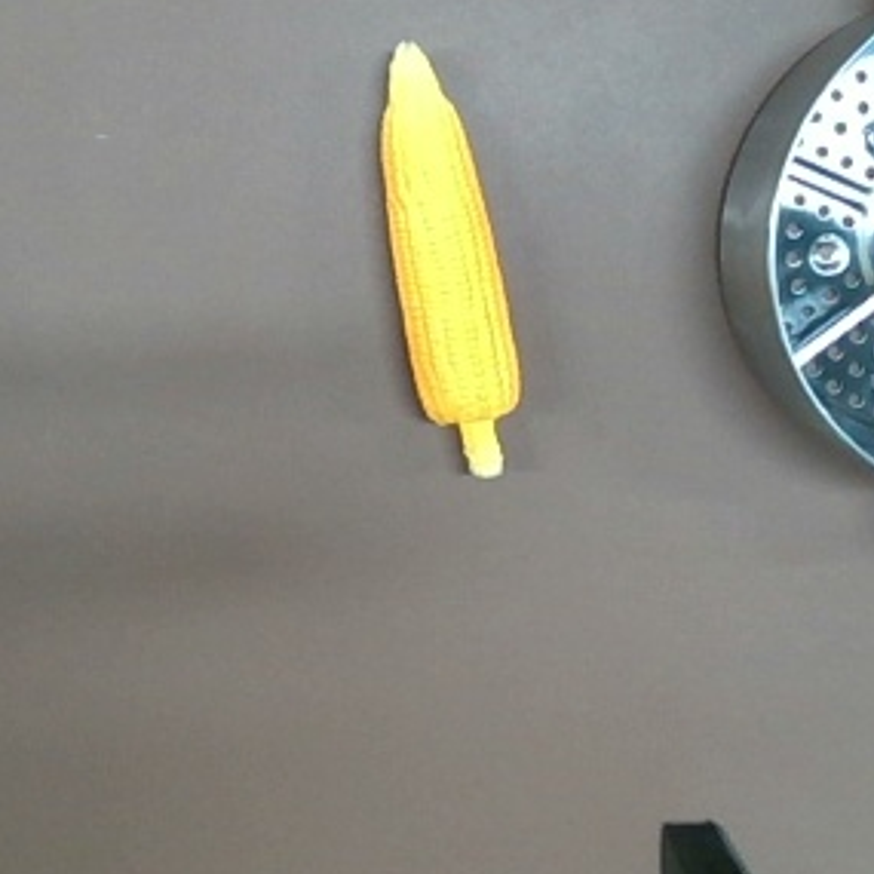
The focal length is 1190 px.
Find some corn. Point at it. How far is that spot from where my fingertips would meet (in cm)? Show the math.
Where the fingertips would meet: pixel (316, 844), depth ≈ 16.4 cm
Corn: pixel (452, 299), depth ≈ 54.5 cm
Forward = object depth - fingertip depth = 54.5 - 16.4 = 38.1 cm
Right of the fingertips ≈ 3.7 cm
Down from the fingertips ≈ -11.2 cm
Total distance = sqrt(forward^2 + right^2 + down^2) = sqrt(38.1^2 + 3.7^2 + (-11.2)^2) = 39.9 cm
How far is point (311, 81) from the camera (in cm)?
56.6
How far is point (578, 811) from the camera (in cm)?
63.1
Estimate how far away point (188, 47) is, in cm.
56.2
